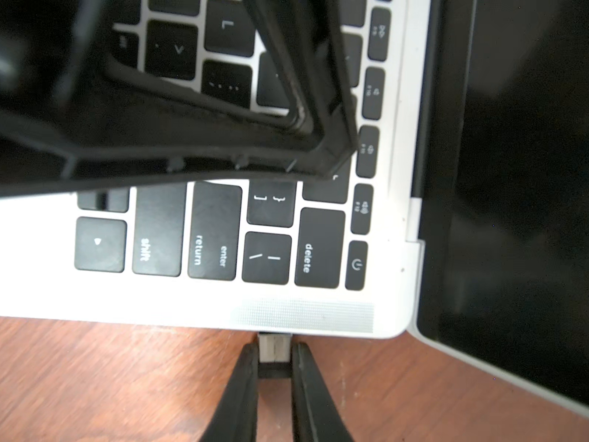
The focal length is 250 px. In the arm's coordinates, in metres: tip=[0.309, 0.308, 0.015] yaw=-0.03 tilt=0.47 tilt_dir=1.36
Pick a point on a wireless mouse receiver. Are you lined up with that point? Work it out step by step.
Wireless mouse receiver: at (275, 344)
Going straight down, the gripper lands at: (282, 360)
Gap right in the image ≈ -0.003 m
Gap up in the image ≈ 0.006 m
Image right, in the arm's axes = (cos(yaw), sin(yaw)) = (cos(-0.03), sin(-0.03)) = (1.000, -0.030)
Image up, in the arm's axes = (-sin(yaw), cos(yaw)) = (0.030, 1.000)
Move = gap right * image right + gap up * image up = -0.003 * (1.000, -0.030) + 0.006 * (0.030, 1.000) = (-0.003, 0.006) m
New position = tip + move = (0.309, 0.308) + (-0.003, 0.006) = (0.306, 0.314) m
Length of the move = sqrt((-0.003)^2 + 0.006^2) = 0.007 m
Lined up (within 0.02 m)? 0.007 < 0.02, so yes
